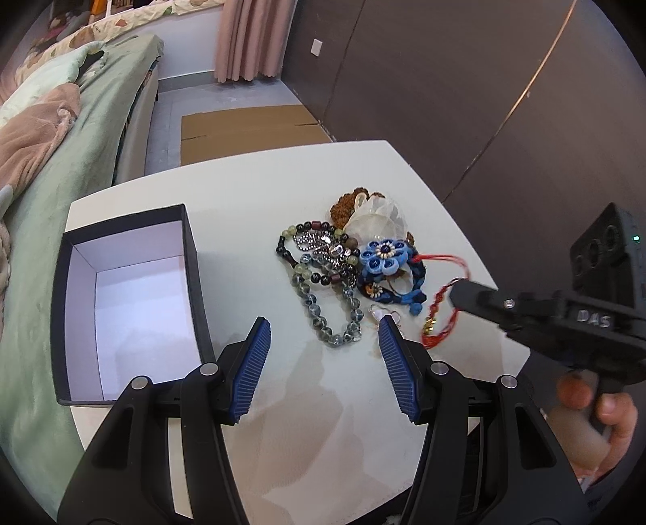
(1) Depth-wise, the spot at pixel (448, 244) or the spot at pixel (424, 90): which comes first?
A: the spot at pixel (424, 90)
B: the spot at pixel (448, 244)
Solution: B
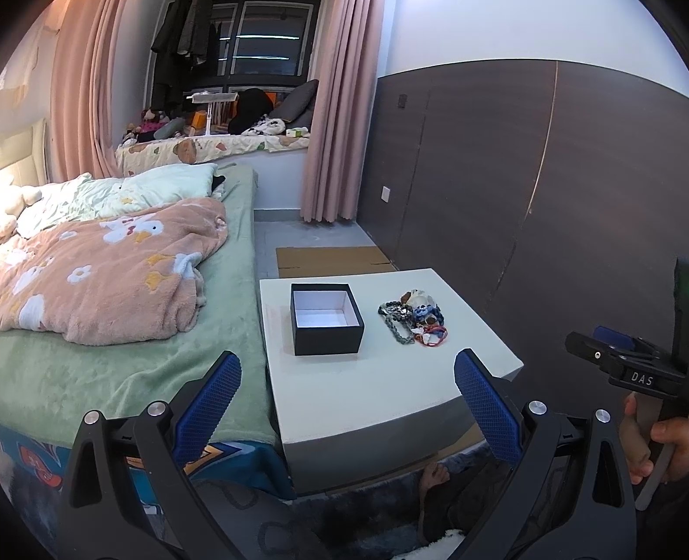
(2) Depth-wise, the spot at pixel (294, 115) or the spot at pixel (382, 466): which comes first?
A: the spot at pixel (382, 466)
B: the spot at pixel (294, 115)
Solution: A
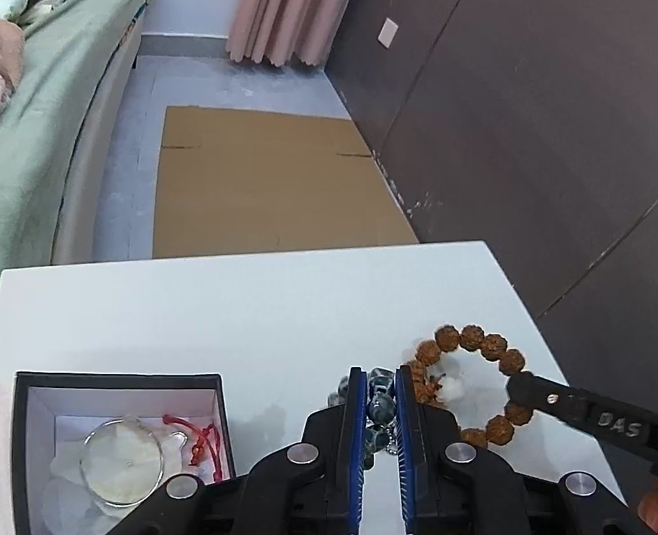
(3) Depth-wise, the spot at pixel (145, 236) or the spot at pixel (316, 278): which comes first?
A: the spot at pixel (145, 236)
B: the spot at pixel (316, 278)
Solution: B
